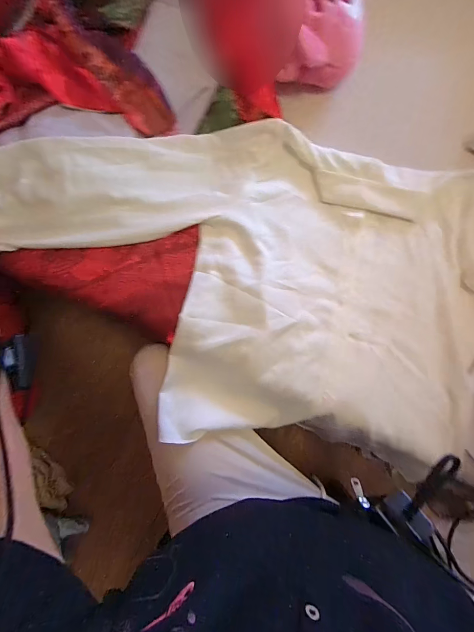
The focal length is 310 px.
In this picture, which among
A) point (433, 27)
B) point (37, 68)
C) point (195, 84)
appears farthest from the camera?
point (433, 27)

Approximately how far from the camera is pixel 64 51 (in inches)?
17.60

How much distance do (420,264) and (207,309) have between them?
0.359 metres

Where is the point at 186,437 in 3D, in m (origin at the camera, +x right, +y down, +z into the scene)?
(-0.075, 0.179, 0.458)

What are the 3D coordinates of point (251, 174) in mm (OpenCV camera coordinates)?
(24, -231, 494)

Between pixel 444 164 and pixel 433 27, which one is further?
pixel 433 27

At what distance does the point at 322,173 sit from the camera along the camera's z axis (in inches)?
19.99

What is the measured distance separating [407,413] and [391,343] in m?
0.110

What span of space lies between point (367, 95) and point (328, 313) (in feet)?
1.461

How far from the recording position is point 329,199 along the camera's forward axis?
51.6 cm

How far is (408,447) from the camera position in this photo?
1.568 feet

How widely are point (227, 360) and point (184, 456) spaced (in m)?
0.166

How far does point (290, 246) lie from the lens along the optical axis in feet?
1.608

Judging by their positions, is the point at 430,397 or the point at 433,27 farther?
the point at 433,27

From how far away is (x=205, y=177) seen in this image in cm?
49.5

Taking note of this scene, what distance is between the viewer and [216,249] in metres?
0.477

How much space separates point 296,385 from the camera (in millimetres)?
472

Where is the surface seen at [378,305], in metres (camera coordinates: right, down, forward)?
(0.229, -0.018, 0.499)

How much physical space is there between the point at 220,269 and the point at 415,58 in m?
0.590

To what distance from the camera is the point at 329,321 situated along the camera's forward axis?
1.584 feet

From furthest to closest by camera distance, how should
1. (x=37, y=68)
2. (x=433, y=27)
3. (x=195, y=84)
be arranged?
(x=433, y=27) → (x=195, y=84) → (x=37, y=68)

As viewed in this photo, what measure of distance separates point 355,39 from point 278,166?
0.741 ft
